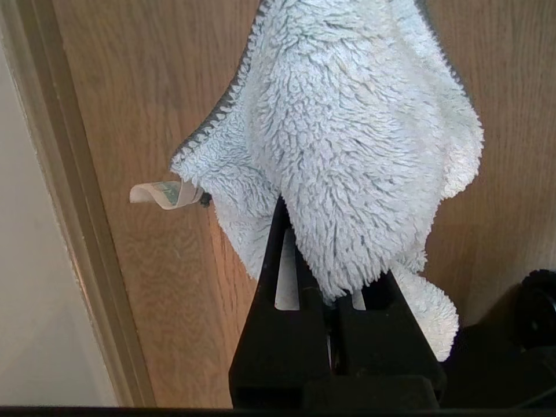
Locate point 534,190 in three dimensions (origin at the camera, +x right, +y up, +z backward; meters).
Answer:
(0.316, 0.022, -0.457)

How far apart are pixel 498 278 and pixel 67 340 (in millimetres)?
560

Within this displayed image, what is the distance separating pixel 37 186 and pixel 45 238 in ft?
0.192

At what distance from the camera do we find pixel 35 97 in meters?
0.398

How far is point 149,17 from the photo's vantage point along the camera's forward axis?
1.328 ft

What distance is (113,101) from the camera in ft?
1.447

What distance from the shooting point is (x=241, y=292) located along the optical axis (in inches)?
21.17

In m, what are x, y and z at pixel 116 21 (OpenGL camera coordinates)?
(-0.174, 0.201, -0.408)

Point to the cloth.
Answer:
(353,144)

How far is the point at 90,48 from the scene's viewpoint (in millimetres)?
420

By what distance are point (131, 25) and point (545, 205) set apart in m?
0.532

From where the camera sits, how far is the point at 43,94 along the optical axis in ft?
1.328

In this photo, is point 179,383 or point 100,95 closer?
point 100,95

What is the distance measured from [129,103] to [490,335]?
1.789ft

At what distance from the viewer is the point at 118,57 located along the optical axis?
422 millimetres

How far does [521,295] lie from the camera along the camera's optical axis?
0.493 metres

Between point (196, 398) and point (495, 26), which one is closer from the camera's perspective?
point (495, 26)
